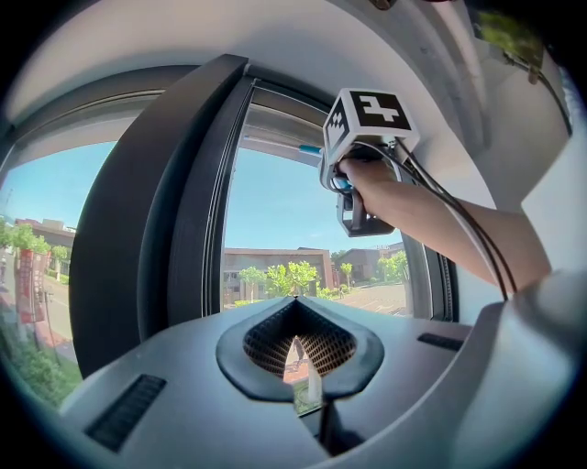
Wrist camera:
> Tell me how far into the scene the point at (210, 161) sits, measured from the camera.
134 millimeters
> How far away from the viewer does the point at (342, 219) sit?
191 millimeters
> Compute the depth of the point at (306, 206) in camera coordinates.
457 millimeters
